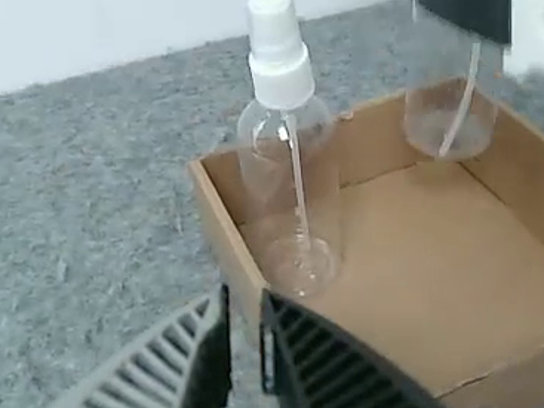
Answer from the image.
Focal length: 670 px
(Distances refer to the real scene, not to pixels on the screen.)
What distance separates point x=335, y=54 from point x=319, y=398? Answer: 49.9 cm
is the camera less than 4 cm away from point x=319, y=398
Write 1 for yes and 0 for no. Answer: 0
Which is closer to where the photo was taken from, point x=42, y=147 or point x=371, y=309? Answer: point x=371, y=309
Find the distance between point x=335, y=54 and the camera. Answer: 57.0 cm
